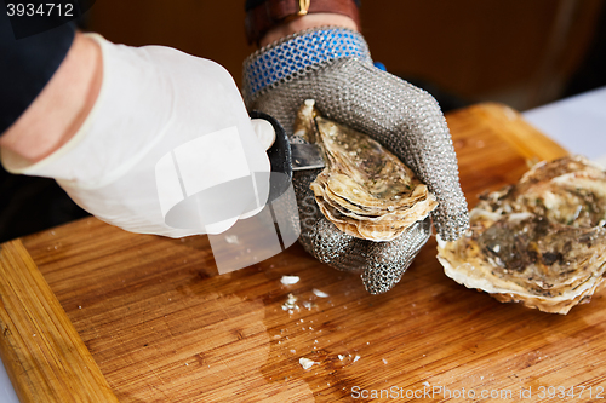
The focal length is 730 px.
Q1. The opened oyster at column 362, row 180: how wide?
A1. 5.9 centimetres

Q2. I need the length of the opened oyster at column 362, row 180.
A2. 10.2 centimetres

Q3. Can I get the width of the metal mesh glove at column 372, row 116?
A3. 10.6 centimetres

Q4. Give the depth of the chainmail cuff at column 299, row 57 relative to the camera.
A4. 48.9 centimetres

Q5. wondering how long the chainmail cuff at column 299, row 57 is
A5. 8.5 centimetres

Q6. distance from camera to the opened oyster at column 362, row 180?
A6. 48.1 centimetres

